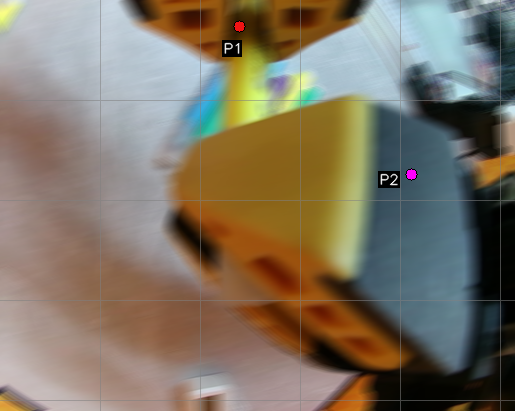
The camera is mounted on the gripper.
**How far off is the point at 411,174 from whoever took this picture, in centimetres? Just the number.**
4.0

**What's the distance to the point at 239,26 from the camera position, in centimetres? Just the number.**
7.5

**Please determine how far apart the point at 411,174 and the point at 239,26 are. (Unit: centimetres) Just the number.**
6.9

